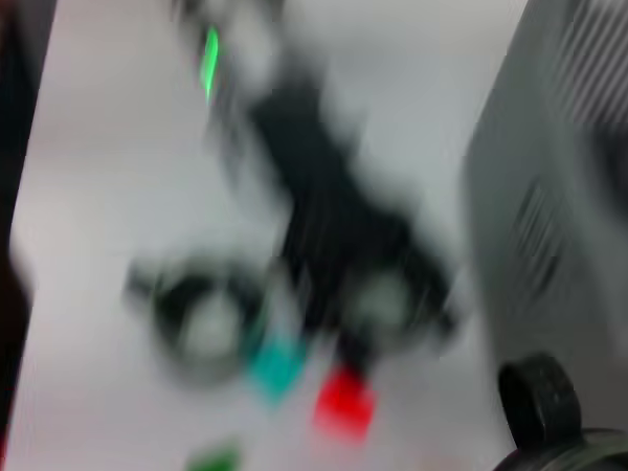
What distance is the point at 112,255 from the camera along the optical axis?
1.413ft

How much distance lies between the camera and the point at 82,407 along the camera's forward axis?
380 millimetres

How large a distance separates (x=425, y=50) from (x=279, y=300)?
10.38 inches

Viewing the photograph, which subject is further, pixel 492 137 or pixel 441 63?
pixel 441 63

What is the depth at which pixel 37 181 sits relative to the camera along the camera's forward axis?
0.454 meters

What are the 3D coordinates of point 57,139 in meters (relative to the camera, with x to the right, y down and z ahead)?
(-0.190, -0.071, 0.472)

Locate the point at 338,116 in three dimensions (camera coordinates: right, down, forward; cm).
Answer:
(1.9, -9.4, 50.2)

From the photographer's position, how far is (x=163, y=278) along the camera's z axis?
421 mm

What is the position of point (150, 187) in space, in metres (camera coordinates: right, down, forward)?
(-0.118, -0.034, 0.459)

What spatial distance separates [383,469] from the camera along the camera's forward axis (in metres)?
0.379

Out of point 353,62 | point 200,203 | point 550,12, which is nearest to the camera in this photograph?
point 550,12

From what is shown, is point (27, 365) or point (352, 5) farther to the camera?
point (352, 5)

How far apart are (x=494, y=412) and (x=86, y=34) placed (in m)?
0.425

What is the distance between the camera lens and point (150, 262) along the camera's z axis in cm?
43.1

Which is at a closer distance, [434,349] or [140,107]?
[434,349]

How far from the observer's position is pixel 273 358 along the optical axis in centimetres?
40.2

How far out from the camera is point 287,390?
396 millimetres

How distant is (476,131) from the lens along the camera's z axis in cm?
49.8

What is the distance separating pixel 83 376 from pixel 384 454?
18.9cm

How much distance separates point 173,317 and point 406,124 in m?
0.238

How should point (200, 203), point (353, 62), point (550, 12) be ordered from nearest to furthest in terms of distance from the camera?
1. point (550, 12)
2. point (200, 203)
3. point (353, 62)

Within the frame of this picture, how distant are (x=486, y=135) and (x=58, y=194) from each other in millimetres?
314

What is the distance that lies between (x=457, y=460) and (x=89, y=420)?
0.727ft
